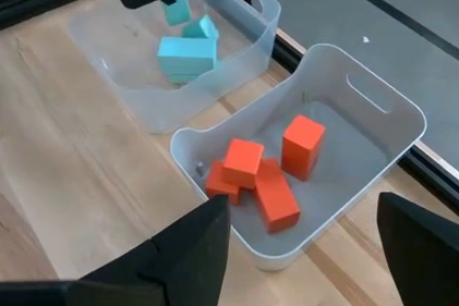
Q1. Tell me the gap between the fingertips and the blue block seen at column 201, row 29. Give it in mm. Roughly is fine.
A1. The gap is 363 mm.

